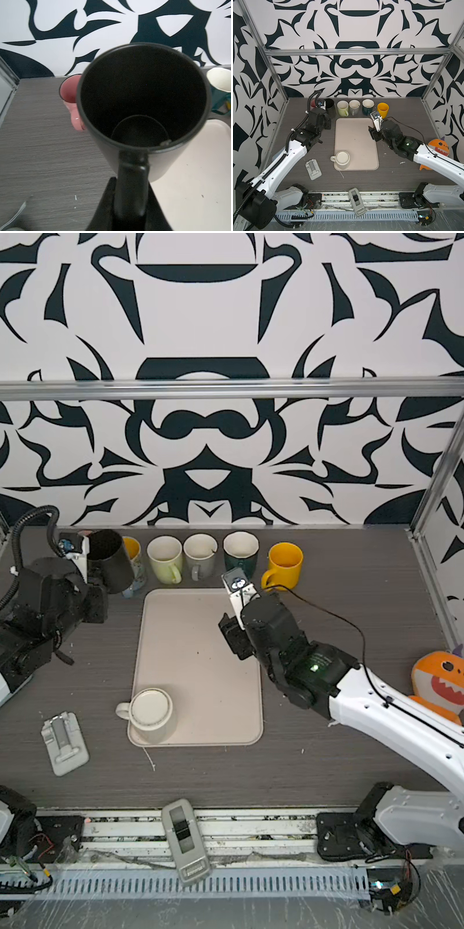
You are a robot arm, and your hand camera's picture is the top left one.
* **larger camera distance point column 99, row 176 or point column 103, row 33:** point column 103, row 33
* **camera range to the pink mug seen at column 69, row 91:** 0.361m
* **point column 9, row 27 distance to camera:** 0.417m
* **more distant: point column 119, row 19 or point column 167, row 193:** point column 119, row 19
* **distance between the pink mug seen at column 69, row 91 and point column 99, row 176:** 0.215m
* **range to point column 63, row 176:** 0.351m
